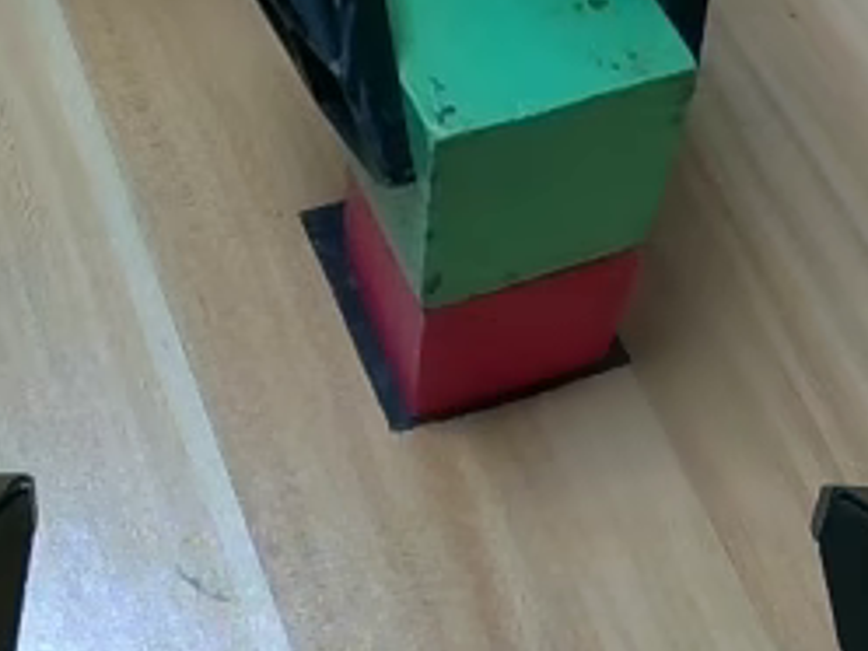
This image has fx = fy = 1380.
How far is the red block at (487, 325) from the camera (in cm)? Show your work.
Actual size ~ 4.6 cm
Edges: (366, 301), (606, 350)
Size in the image = sqrt((606 - 366)**2 + (350 - 301)**2) = 245 px
Depth = focal length * actual size / size in the image = 1380 * 4.6 / 245 = 25.9 cm
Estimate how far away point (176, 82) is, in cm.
29.8
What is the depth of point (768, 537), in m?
0.25
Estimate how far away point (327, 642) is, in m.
0.24
